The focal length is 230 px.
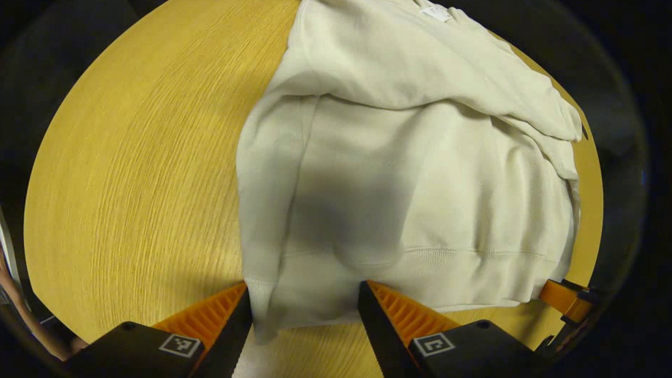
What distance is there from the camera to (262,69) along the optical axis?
16.5 centimetres

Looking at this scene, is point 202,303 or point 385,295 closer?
point 202,303

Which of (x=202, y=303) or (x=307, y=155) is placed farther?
(x=307, y=155)

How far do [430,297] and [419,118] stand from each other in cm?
15.1

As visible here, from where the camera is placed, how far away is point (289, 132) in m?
0.146

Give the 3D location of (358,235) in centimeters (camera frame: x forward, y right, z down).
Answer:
(14.1, 1.5, 3.3)

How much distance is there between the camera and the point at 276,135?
5.68 inches

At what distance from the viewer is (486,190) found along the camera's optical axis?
16.1 cm

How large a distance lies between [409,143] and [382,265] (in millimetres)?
95

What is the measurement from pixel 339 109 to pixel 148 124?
0.163 meters

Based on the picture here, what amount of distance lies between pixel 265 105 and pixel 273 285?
13.5cm

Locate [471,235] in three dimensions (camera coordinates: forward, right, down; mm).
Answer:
(155, 107, 39)

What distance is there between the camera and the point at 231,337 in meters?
0.081

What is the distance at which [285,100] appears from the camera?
146 mm

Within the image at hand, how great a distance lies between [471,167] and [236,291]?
0.201 meters

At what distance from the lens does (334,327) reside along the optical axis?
0.143 m

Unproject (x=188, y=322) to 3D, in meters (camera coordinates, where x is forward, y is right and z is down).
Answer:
(0.073, -0.067, 0.072)

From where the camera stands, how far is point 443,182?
6.15 inches

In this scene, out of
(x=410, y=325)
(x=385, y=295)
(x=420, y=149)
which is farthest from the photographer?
(x=420, y=149)

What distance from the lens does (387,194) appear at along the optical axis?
0.477 feet

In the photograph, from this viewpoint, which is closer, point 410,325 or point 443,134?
point 410,325

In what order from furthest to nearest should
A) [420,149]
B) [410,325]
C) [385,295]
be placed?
[420,149] → [385,295] → [410,325]

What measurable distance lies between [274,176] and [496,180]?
0.588 feet
